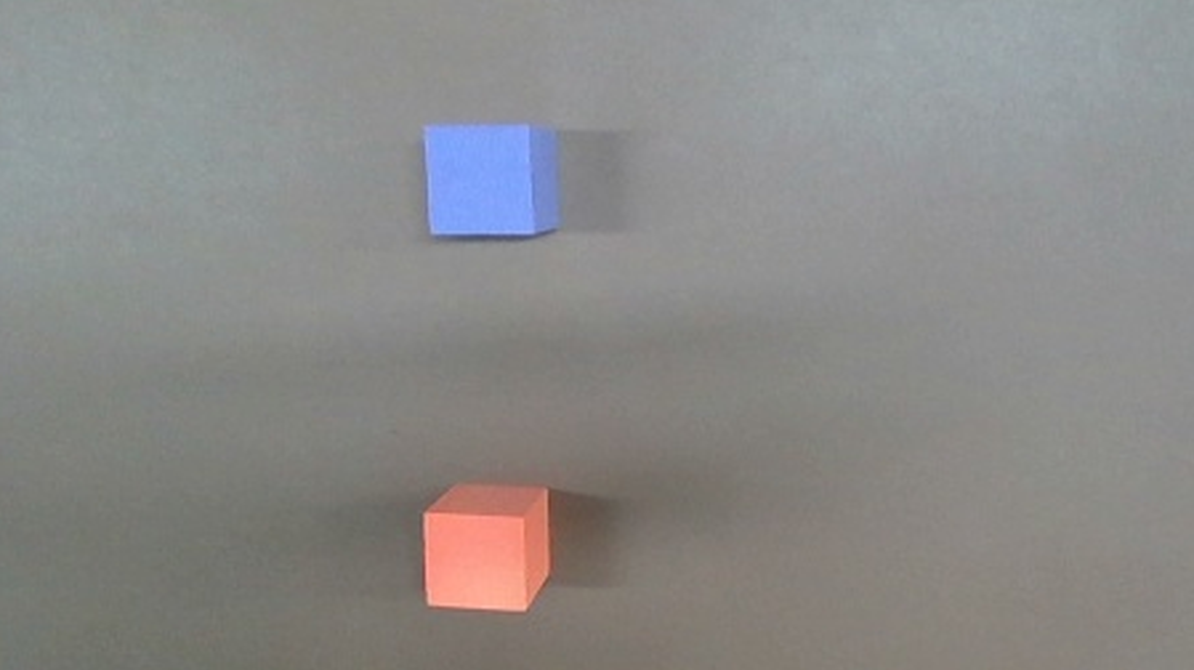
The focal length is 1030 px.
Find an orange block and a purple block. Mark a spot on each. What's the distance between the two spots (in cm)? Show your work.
Orange block: at (482, 549), depth: about 62.2 cm
Purple block: at (487, 179), depth: about 57.4 cm
Difference across the image: about 21.5 cm
Depth difference = 62.2 - 57.4 = 4.8 cm
Distance = sqrt(difference across the image^2 + depth difference^2) = sqrt(21.5^2 + 4.8^2) = 22.0 cm
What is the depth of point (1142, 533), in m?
0.65
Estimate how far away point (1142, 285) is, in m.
0.62
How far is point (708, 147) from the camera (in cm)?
61.6
